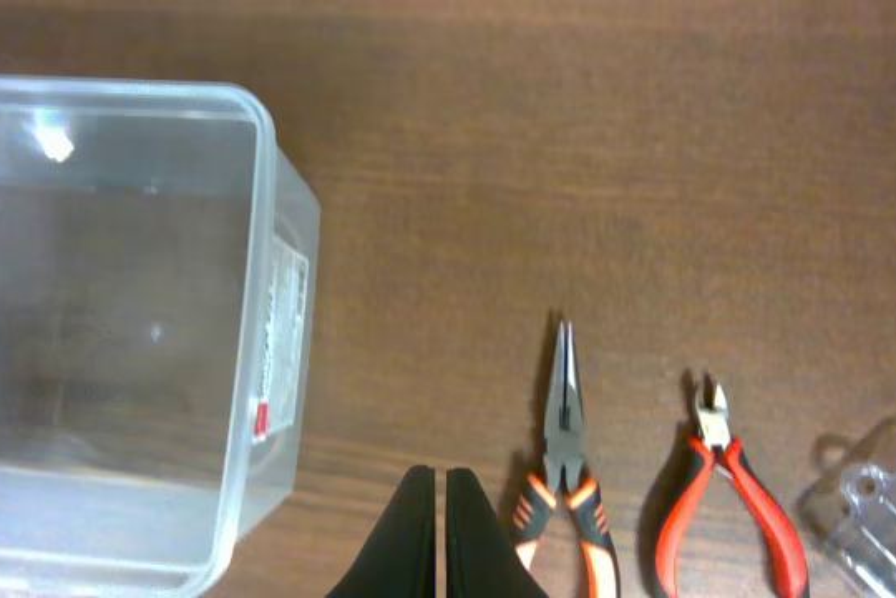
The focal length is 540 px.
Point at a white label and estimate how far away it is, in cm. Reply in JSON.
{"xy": [286, 296], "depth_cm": 23.4}
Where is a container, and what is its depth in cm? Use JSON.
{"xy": [116, 206], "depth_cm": 30.7}
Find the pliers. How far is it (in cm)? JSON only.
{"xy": [714, 442], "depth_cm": 25.5}
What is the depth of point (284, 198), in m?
0.240
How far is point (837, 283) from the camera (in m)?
0.268
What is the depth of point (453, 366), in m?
0.280
